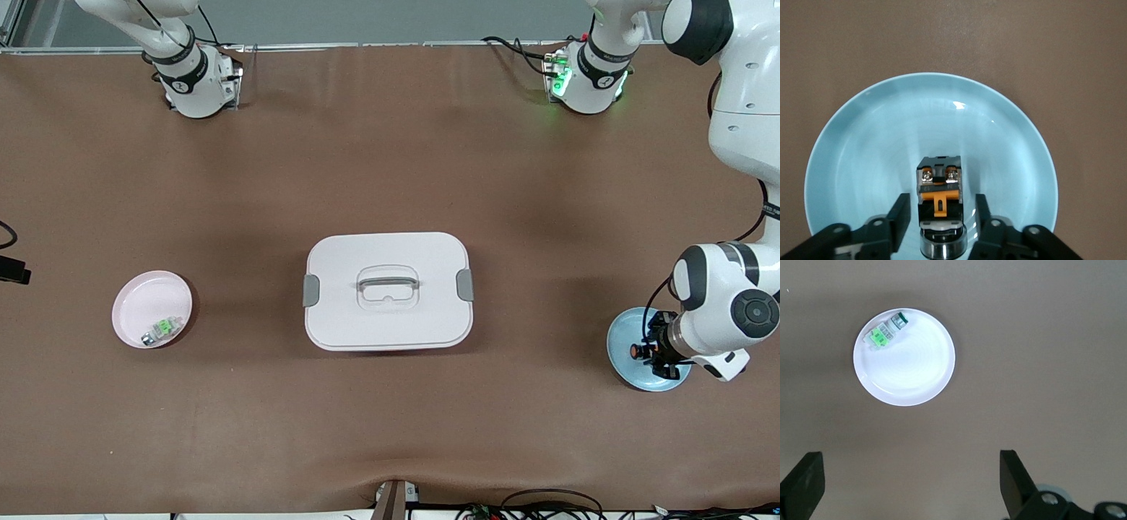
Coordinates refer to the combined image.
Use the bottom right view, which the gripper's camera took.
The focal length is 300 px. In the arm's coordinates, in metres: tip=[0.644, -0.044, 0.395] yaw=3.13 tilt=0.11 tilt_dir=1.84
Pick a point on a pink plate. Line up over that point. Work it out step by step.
Pink plate: at (904, 357)
Where the gripper would land: (917, 333)
Error right in the picture ≈ -0.024 m
Error up in the picture ≈ -0.045 m
Picture right, in the arm's axes = (cos(yaw), sin(yaw)) = (cos(3.13), sin(3.13)) = (-1.000, 0.012)
Picture up, in the arm's axes = (-sin(yaw), cos(yaw)) = (-0.012, -1.000)
Move = error right · picture right + error up · picture up = -0.024 · (-1.000, 0.012) + (-0.045) · (-0.012, -1.000) = (0.025, 0.045) m
New position = tip + move = (0.644, -0.044) + (0.025, 0.045) = (0.669, 0.001) m
Distance to move = √(0.025² + 0.045²) = 0.051 m
Lined up already (within 0.02 m)? 0.051 ≥ 0.02, so no
